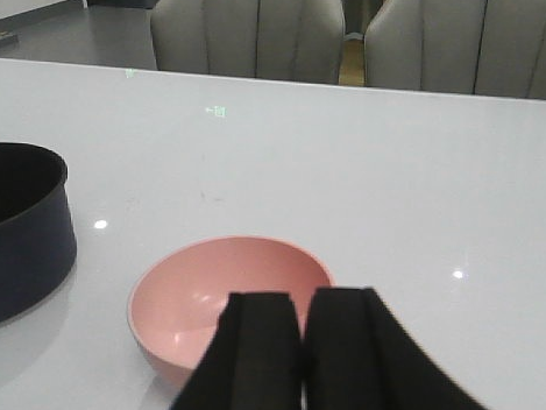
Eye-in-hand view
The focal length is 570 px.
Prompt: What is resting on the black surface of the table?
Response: The table's surface is white, not black.

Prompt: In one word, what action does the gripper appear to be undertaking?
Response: Grasping

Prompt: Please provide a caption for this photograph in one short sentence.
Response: A gripper reaches towards a pink bowl on a white table, with a dark container to the left.

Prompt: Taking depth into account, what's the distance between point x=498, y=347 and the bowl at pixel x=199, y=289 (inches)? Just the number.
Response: 8.5

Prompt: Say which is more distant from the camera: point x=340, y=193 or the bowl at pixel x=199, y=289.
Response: point x=340, y=193

